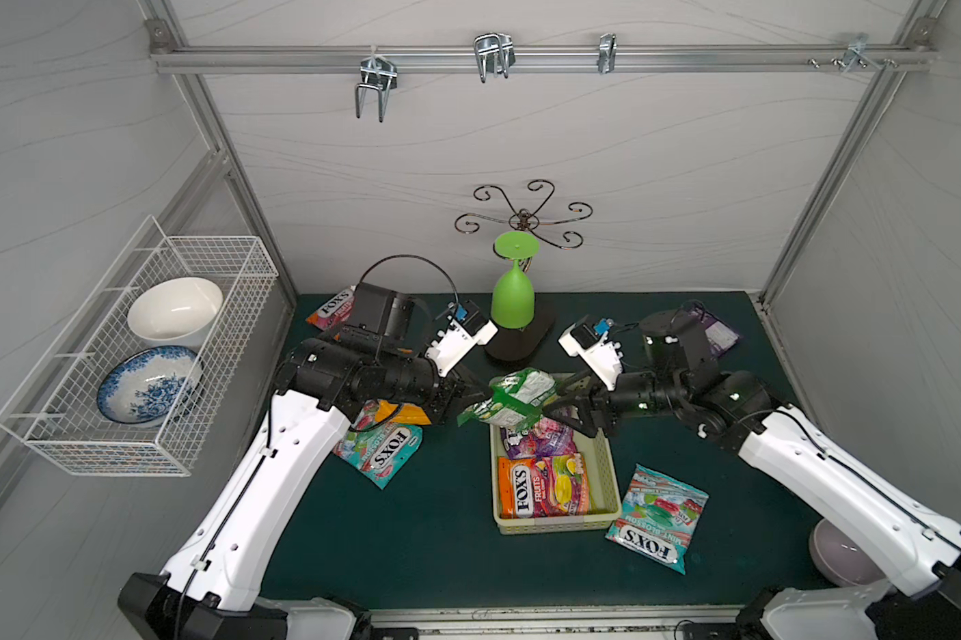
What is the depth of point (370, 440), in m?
0.962
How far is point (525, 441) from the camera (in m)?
0.956
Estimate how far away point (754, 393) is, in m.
0.533
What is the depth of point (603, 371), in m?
0.627
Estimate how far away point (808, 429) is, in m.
0.501
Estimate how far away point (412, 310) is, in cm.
56.4
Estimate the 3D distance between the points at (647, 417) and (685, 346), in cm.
12.0
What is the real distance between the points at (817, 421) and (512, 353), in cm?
68.2
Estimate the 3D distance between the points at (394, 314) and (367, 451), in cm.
48.5
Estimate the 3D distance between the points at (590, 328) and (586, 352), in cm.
3.1
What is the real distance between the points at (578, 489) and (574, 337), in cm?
38.3
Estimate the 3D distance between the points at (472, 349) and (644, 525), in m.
0.482
